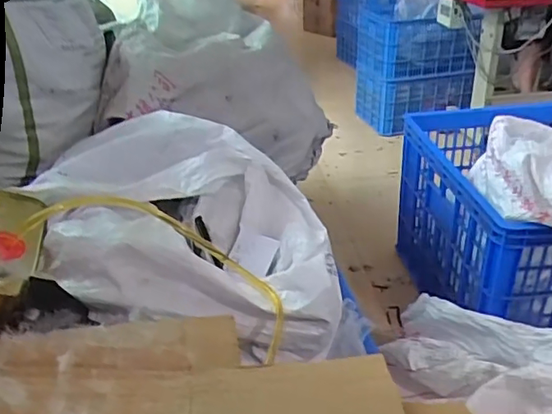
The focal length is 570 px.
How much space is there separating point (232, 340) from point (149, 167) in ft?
1.282

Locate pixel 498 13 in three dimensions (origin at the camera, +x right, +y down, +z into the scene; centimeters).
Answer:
(86.3, -75.1, 221.7)

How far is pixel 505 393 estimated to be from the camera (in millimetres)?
1124

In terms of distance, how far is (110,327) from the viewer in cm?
65.6

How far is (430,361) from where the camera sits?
1.225 m

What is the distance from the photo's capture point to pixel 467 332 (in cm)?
123.2

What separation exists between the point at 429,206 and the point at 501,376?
649mm

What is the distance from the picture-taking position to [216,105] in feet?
3.930

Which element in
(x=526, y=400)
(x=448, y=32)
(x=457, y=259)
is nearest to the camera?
(x=526, y=400)

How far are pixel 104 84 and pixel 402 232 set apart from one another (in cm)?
114.9

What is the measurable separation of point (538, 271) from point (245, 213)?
78.4 cm

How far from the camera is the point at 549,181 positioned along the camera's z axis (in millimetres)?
1185

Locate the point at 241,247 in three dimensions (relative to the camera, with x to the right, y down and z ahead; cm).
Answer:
(-5.1, 6.1, 85.5)

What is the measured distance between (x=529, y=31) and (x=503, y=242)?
1.402 metres

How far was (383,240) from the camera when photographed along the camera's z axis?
2035 millimetres

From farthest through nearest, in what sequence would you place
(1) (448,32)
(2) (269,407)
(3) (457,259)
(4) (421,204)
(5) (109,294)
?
(1) (448,32) > (4) (421,204) > (3) (457,259) > (5) (109,294) > (2) (269,407)

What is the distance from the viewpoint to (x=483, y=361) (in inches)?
46.32

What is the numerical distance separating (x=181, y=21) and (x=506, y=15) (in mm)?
1472

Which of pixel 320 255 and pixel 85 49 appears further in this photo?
pixel 85 49

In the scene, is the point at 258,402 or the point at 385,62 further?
the point at 385,62

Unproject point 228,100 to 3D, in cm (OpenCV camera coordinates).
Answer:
(-10.0, -22.5, 120.9)

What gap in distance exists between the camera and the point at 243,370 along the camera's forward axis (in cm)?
56.0

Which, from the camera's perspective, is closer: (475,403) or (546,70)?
(475,403)
